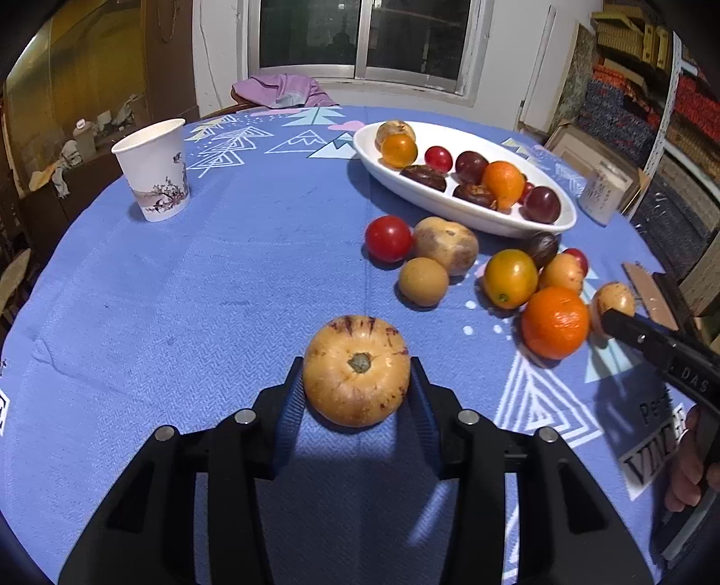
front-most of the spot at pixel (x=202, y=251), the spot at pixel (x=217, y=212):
spot at pixel (x=202, y=251)
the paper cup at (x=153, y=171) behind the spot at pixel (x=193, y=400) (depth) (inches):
2.2
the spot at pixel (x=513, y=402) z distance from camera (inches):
4.9
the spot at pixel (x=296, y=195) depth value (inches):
9.2
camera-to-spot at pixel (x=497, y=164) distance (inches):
8.3
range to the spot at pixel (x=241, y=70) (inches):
35.5
